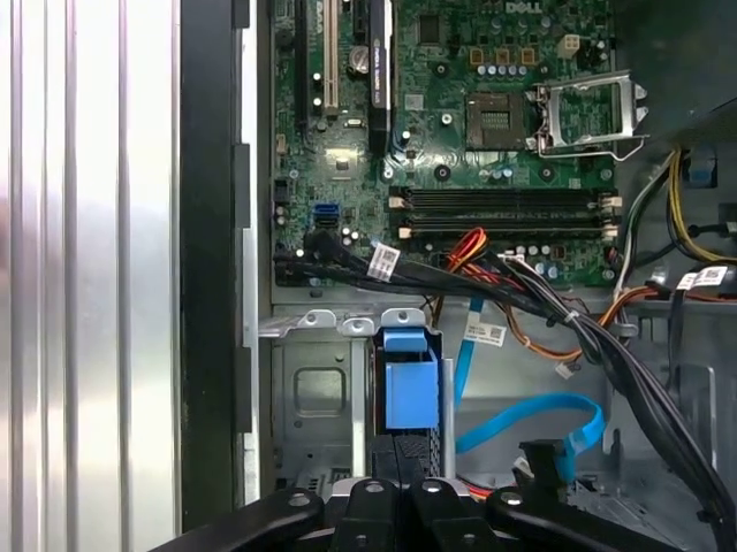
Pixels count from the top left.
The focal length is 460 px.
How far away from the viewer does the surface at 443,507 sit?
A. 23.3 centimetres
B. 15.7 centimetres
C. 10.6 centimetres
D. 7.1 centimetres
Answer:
C.
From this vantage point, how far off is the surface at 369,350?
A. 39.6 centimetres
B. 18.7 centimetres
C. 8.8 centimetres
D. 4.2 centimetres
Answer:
B.
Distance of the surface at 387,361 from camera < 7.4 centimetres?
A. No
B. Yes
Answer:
A.
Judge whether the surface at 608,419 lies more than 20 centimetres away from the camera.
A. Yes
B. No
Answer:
A.
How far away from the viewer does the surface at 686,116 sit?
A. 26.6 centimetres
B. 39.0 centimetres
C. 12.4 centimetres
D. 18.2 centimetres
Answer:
A.
